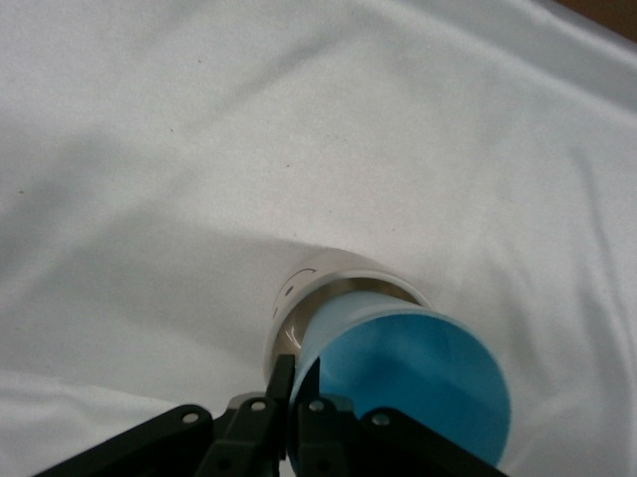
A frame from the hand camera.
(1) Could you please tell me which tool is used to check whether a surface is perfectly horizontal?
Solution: A spirit level
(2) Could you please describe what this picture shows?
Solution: A black gripper holds a blue cup over a white cup on a wrinkled, pale cloth.
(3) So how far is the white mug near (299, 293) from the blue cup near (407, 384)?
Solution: I'd say 7.3 cm.
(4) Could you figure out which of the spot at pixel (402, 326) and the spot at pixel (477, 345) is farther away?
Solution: The spot at pixel (402, 326) lies farther out.
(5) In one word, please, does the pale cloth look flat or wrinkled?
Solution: Wrinkled
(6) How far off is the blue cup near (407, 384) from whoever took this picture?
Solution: Around 19.0 cm.
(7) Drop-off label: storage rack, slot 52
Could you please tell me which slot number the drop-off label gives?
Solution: Slot 52
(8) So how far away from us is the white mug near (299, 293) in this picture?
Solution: It's 21.5 cm away.
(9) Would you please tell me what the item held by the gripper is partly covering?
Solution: A white cup
